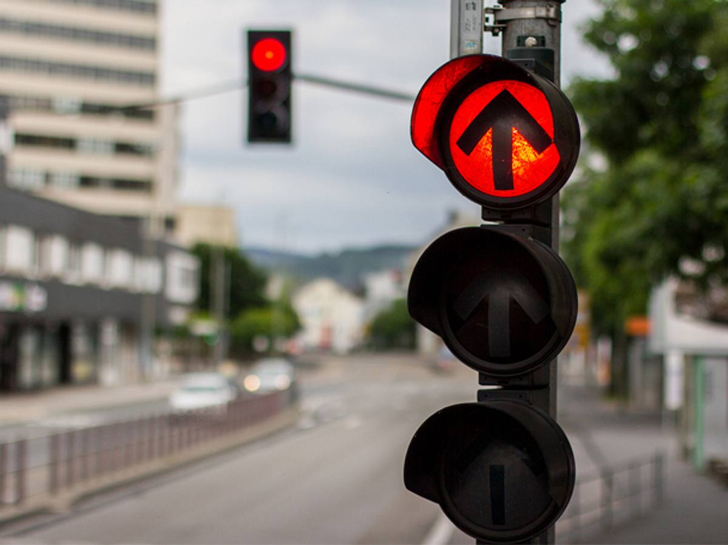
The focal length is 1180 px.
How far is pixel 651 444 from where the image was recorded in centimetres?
3297

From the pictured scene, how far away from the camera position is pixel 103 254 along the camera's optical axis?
60.4 m

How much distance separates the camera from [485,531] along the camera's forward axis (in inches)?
140

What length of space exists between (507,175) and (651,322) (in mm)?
24979

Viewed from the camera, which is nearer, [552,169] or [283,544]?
[552,169]

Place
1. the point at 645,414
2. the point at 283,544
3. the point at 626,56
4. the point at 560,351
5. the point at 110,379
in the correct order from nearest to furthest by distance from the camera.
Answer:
the point at 560,351 < the point at 283,544 < the point at 626,56 < the point at 645,414 < the point at 110,379

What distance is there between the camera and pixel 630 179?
2828 cm

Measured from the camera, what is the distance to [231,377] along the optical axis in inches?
1767

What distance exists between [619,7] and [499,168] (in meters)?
16.4

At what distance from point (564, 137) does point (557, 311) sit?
0.54 metres

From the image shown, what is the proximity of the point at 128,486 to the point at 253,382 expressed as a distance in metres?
33.0

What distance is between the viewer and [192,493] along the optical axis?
2086 cm

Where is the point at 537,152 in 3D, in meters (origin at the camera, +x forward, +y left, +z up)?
(3.65, -0.54, 0.37)

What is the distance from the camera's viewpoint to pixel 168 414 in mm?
25578

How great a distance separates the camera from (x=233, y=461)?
2722 cm

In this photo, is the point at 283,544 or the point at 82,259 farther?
the point at 82,259

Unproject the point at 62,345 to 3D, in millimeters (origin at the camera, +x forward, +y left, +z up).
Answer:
(57062, 14618, -3555)

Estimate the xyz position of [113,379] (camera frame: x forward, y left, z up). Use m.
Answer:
(62.81, 13.34, -5.72)

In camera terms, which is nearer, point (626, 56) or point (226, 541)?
point (226, 541)

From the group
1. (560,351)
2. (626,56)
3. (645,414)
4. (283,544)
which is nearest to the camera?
(560,351)

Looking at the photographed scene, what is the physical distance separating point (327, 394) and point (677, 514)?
1882 inches

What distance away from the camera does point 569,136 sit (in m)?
3.60

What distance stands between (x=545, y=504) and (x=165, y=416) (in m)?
22.4
